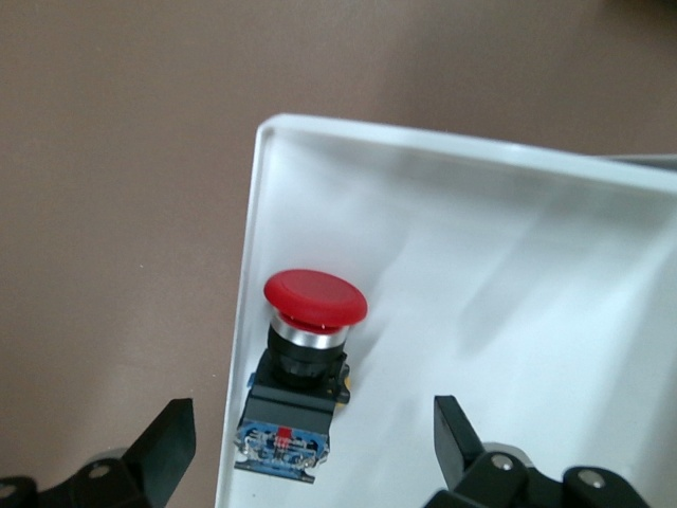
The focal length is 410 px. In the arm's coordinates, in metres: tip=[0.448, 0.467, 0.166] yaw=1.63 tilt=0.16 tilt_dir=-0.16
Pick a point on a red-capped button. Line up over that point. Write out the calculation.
Red-capped button: pixel (311, 298)
Where the gripper would land: (322, 341)
Offset right in the picture ≈ -0.006 m
Offset up in the picture ≈ 0.022 m
Picture right, in the arm's axes = (cos(yaw), sin(yaw)) = (cos(1.63), sin(1.63)) = (-0.059, 0.998)
Picture up, in the arm's axes = (-sin(yaw), cos(yaw)) = (-0.998, -0.059)
Move = offset right * picture right + offset up * picture up = -0.006 * (-0.059, 0.998) + 0.022 * (-0.998, -0.059) = (-0.022, -0.007) m
New position = tip + move = (0.448, 0.467) + (-0.022, -0.007) = (0.426, 0.460) m
Length of the move = sqrt((-0.022)^2 + (-0.007)^2) = 0.023 m
Lined up before moving (within 0.02 m)? 0.023 >= 0.02, so no
